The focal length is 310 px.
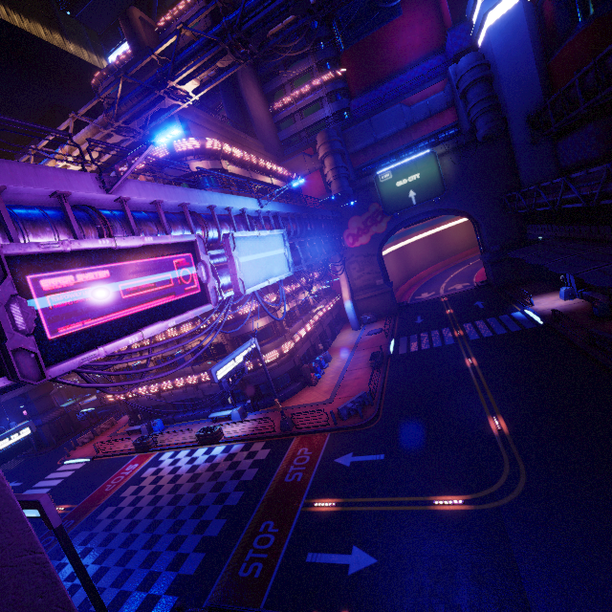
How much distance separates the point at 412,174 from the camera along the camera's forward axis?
123ft

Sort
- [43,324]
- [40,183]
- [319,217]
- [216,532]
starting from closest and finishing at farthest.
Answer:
1. [43,324]
2. [40,183]
3. [216,532]
4. [319,217]

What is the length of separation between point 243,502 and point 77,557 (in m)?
8.98

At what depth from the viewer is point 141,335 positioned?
938 centimetres

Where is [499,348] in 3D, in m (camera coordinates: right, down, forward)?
(15.00, 3.30, 23.70)

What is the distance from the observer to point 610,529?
9852mm

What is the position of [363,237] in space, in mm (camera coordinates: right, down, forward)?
(7929, -9370, 41938)

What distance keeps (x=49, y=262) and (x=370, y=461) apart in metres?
16.4

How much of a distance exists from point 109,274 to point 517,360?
24329 millimetres

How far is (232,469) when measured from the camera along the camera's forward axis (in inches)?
797

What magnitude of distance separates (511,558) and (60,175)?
18.0 meters

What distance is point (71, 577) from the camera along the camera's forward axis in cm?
1592

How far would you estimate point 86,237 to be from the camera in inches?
355

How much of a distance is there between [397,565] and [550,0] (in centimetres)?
4312

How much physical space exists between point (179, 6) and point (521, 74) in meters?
54.1

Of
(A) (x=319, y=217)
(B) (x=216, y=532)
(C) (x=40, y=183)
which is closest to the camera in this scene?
(C) (x=40, y=183)

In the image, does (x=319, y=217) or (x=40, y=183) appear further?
(x=319, y=217)

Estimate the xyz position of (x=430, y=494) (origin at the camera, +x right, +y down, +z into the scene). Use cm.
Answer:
(544, 823, 1333)

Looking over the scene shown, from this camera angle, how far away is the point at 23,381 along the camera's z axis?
6527mm

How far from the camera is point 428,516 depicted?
488 inches

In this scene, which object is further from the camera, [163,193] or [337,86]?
[337,86]

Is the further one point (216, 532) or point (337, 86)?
point (337, 86)

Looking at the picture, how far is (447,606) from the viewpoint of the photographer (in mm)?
9367
